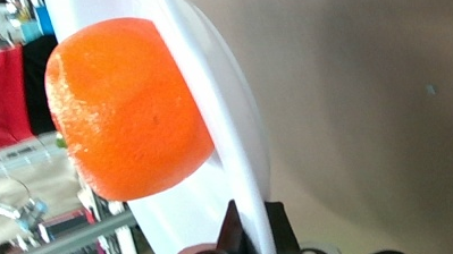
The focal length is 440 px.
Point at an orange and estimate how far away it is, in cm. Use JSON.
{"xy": [126, 117], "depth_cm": 15.8}
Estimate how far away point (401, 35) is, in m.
0.238
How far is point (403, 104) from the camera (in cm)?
24.9
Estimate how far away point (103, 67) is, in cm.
16.2
